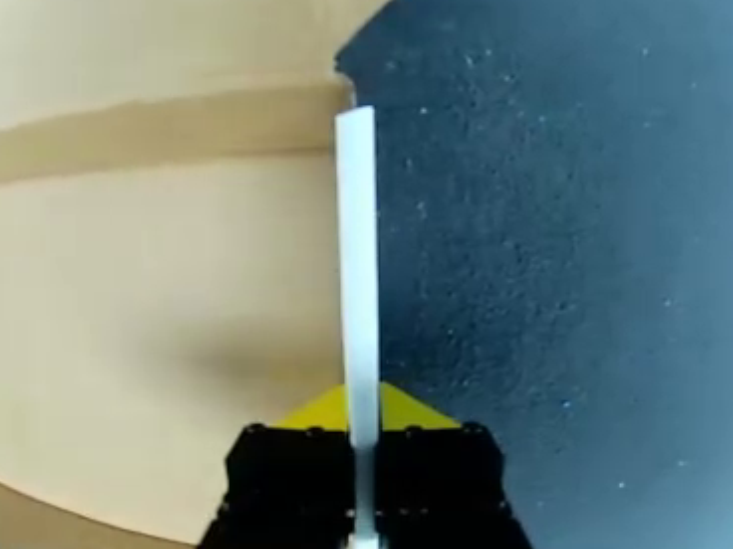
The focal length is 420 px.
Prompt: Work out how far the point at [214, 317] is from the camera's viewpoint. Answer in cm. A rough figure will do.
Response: 11 cm

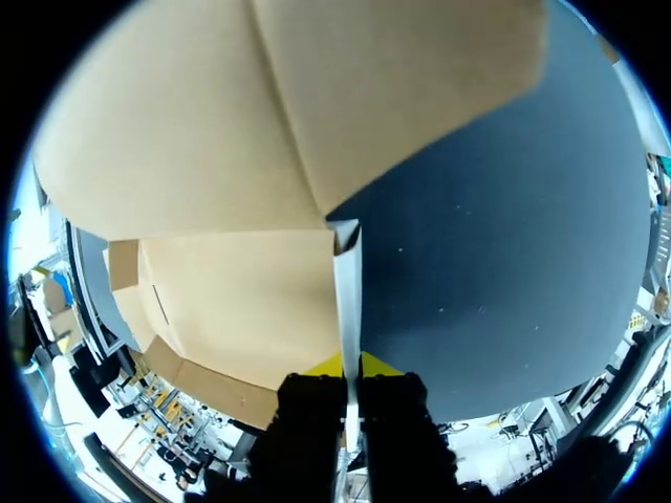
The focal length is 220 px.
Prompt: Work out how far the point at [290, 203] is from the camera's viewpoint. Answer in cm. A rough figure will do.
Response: 10 cm

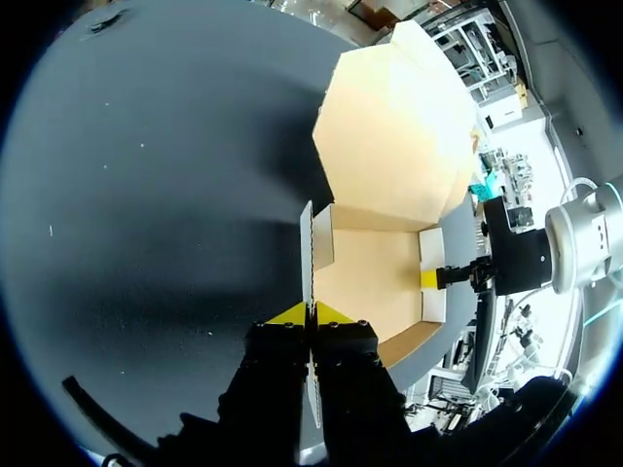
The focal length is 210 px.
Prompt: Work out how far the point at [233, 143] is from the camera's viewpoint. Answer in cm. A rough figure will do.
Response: 15 cm

